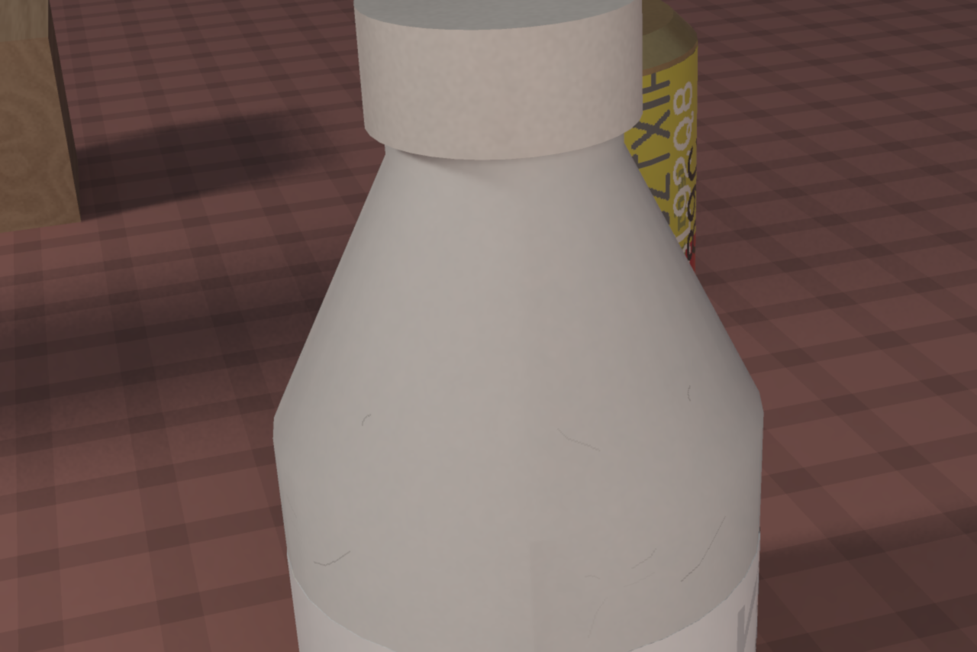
est. distance the surface at 767,616 to the surface at 415,538 (m)	0.183
depth of the surface at 767,616 (m)	0.318
the surface at 843,530 vs the surface at 658,618 closest	surface at 658,618
